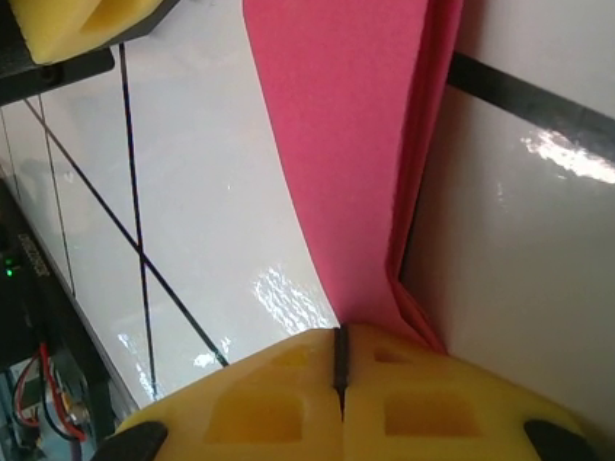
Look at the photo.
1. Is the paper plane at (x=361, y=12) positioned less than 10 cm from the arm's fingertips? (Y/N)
Y
